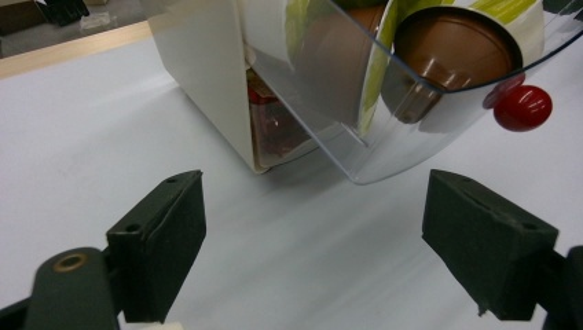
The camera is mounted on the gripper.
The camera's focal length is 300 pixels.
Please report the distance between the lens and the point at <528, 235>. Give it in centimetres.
about 6.3 centimetres

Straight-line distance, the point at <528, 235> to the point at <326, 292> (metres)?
about 0.136 metres

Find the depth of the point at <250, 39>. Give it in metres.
about 0.134 metres

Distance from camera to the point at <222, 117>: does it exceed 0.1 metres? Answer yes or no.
yes

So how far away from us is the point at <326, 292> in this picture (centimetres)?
about 18.1 centimetres

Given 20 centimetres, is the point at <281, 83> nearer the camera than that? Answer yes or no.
yes

